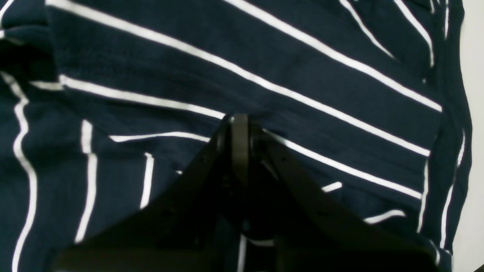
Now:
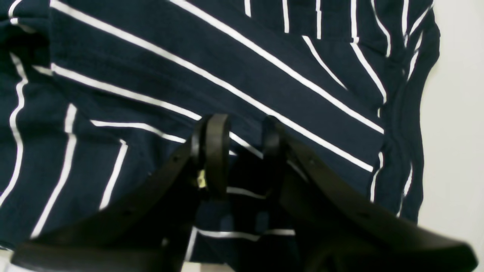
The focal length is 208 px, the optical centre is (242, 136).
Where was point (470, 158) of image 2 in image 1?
out of view
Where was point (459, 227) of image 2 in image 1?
out of view
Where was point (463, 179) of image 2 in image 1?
out of view
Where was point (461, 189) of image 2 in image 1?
out of view
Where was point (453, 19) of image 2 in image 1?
out of view
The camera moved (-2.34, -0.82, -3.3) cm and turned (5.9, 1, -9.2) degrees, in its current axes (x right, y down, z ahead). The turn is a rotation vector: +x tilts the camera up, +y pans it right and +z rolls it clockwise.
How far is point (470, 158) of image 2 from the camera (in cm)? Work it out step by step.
Match in image 1: out of view, so can't triangulate
Depth by eye ≈ 20.3 cm
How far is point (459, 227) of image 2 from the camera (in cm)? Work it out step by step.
Match in image 1: out of view, so can't triangulate
Depth by eye ≈ 20.1 cm
